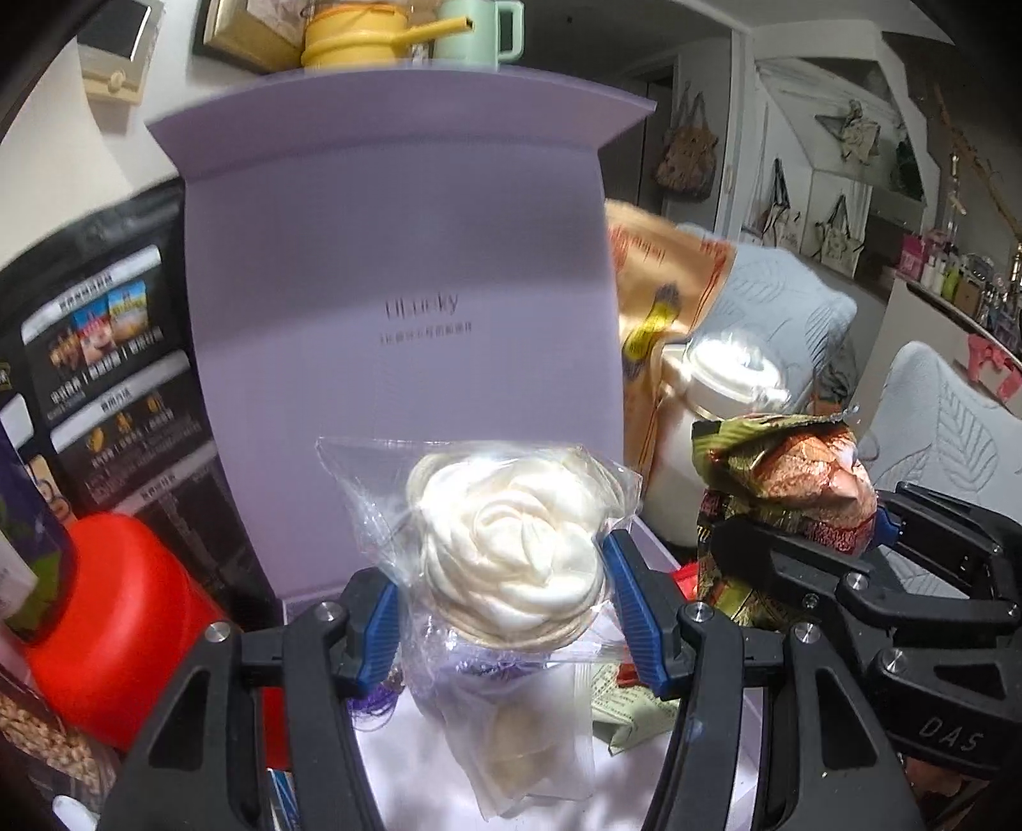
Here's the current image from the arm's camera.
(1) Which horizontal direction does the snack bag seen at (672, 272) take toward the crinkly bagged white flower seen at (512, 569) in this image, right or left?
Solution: Left.
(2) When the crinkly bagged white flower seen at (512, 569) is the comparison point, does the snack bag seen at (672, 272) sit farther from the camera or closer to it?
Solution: Farther.
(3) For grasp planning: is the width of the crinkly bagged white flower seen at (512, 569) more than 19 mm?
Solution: Yes.
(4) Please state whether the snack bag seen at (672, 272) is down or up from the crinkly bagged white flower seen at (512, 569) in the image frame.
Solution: Up.
